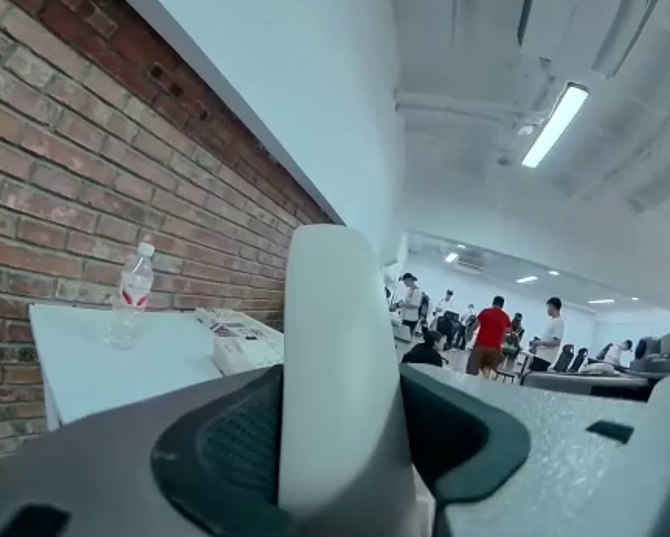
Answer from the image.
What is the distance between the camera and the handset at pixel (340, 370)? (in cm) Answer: 8.9cm
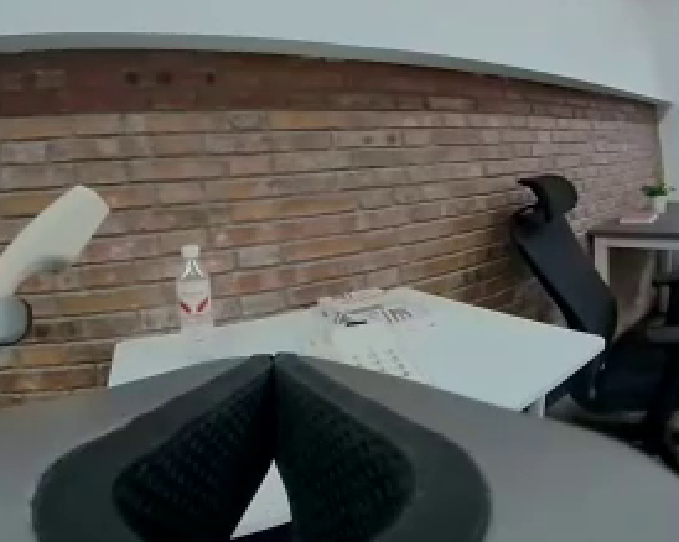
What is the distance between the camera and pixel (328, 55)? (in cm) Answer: 88.7cm
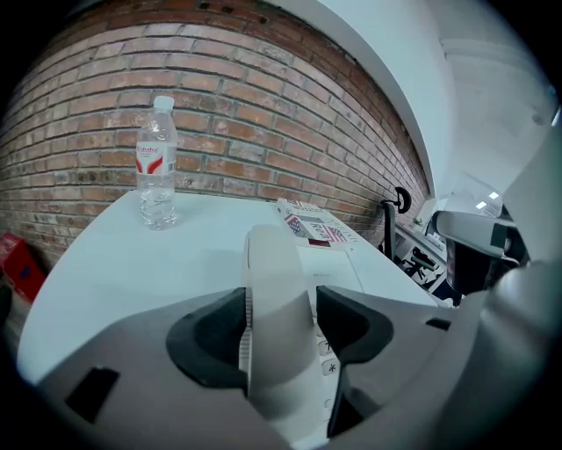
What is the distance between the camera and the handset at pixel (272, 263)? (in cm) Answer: 9.1cm
